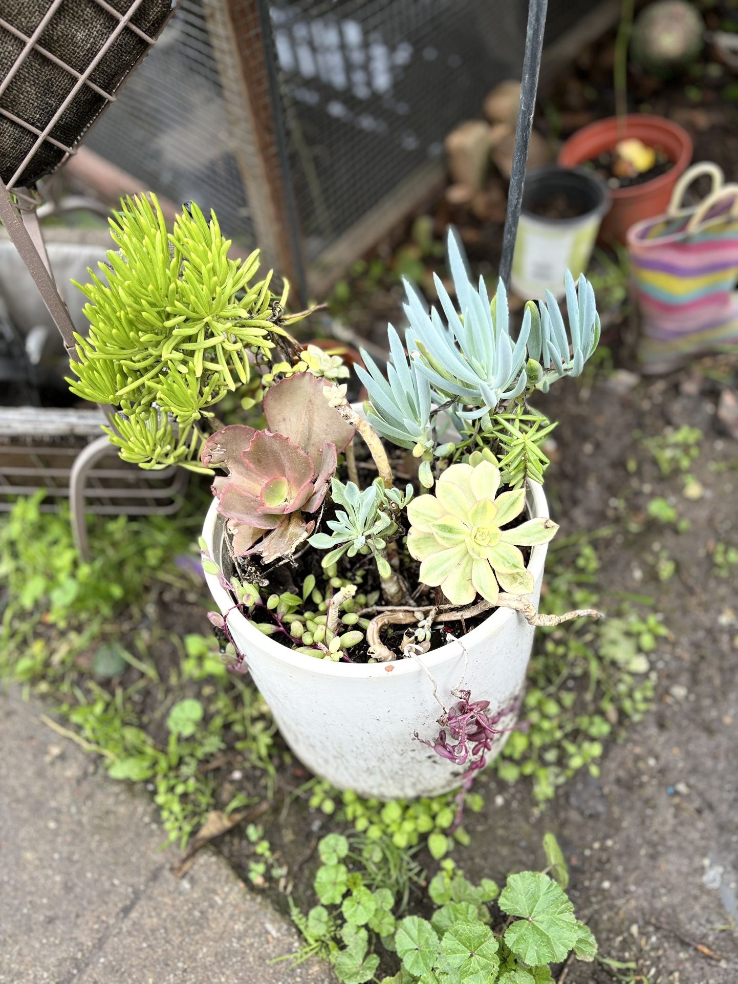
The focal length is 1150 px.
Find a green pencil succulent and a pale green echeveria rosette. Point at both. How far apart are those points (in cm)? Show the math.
Green pencil succulent: at (170, 328), depth ≈ 87.0 cm
Pale green echeveria rosette: at (472, 535), depth ≈ 85.2 cm
Gap in the image plane ≈ 27.6 cm
Depth gap = 87.0 − 85.2 = 1.8 cm
Distance = √(gap in the image plane² + depth gap²) = √(27.6² + 1.8²) = 27.7 cm
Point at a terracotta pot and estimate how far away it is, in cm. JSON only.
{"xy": [636, 194], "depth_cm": 158.5}
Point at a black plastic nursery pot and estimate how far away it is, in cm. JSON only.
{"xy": [556, 228], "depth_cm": 148.3}
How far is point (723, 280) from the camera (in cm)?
141.8
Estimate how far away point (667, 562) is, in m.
1.325
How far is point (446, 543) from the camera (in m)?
0.854
